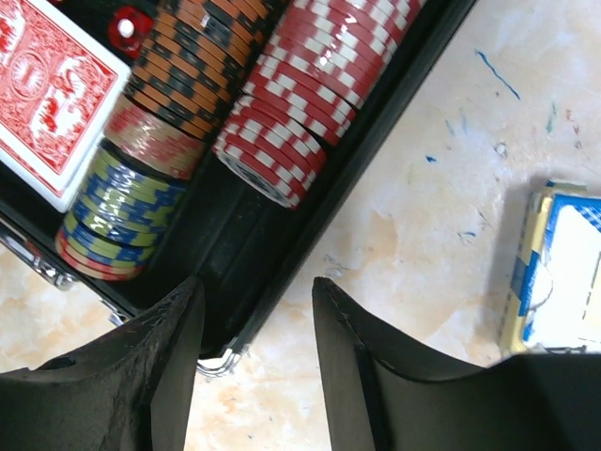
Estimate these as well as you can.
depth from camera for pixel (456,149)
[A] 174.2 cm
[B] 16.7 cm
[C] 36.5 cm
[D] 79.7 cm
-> [B] 16.7 cm
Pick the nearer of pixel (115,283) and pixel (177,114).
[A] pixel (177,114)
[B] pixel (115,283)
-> [A] pixel (177,114)
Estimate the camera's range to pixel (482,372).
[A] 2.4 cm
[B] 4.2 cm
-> [B] 4.2 cm
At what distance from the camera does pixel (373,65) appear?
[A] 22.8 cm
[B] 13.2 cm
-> [B] 13.2 cm
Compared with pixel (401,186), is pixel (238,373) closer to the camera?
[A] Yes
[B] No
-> [B] No
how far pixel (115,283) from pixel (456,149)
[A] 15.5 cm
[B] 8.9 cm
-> [A] 15.5 cm
